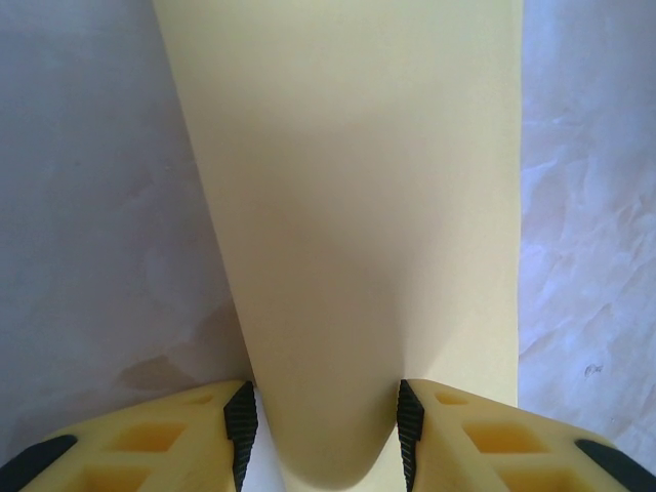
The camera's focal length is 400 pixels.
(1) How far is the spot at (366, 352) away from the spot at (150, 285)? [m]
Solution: 0.055 m
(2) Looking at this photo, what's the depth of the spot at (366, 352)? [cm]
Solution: 10.3 cm
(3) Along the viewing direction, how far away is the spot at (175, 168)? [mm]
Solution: 73 mm
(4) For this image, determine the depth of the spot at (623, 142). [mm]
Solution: 139 mm
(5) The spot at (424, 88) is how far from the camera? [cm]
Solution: 9.2 cm
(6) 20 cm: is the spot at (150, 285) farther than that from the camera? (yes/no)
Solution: No
